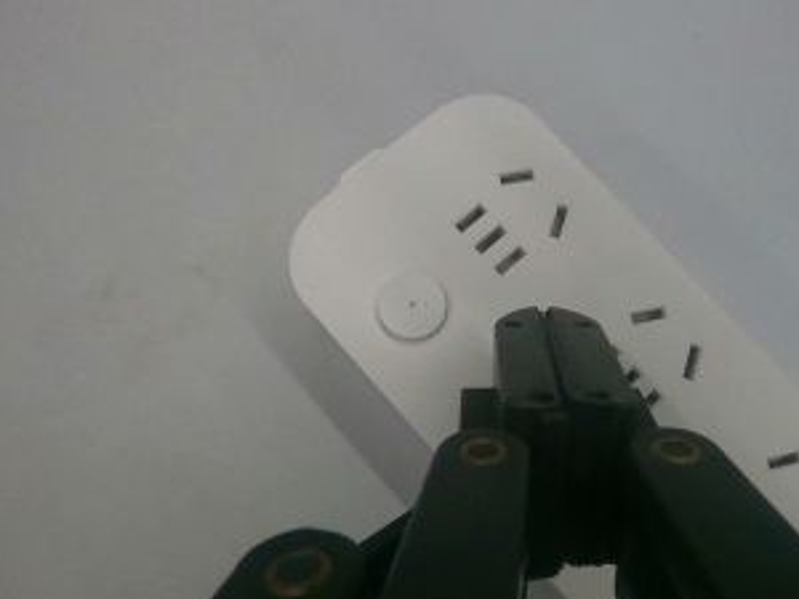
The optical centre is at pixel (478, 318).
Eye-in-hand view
Q: With the camera at the origin and axes x right, y down, z forward, what are the coordinates of the round button in mm?
A: (-14, -5, 120)
Q: Write the position of the white power strip relative to the camera as x, y, z, in mm, using the axes x right, y down, z forward.
A: (-2, -20, 125)
